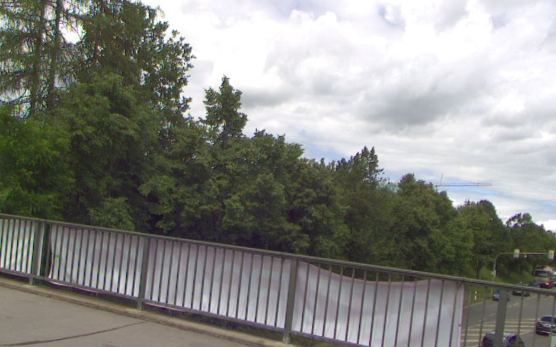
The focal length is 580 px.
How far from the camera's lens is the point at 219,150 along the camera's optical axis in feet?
93.2

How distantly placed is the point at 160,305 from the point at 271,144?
2080 centimetres

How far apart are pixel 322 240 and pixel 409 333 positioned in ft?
91.0

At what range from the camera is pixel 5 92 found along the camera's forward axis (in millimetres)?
22381

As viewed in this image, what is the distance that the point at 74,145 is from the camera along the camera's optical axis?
65.0 ft

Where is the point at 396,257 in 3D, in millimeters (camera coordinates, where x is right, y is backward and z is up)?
(9573, -48013, -6607)

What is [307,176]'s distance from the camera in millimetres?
34270

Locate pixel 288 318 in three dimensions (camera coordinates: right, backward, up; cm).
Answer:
(13, -663, -160)

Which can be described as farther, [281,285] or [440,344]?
[281,285]

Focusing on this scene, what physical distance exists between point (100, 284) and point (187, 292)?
1567 mm

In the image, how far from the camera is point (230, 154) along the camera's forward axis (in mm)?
28083

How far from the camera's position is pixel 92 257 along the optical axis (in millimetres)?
8295

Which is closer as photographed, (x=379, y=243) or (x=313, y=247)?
(x=313, y=247)

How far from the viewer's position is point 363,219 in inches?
1634

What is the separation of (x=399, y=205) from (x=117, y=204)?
1329 inches

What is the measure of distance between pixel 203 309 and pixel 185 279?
0.47 m

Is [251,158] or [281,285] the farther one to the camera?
[251,158]

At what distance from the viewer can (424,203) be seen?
50.7 meters

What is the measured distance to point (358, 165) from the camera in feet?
139

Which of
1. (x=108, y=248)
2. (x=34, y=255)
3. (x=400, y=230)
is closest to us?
(x=108, y=248)

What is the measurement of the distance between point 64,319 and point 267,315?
8.21 feet

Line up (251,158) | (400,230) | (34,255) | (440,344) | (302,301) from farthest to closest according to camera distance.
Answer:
(400,230) → (251,158) → (34,255) → (302,301) → (440,344)

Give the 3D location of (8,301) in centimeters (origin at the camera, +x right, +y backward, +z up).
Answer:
(-371, -764, -168)
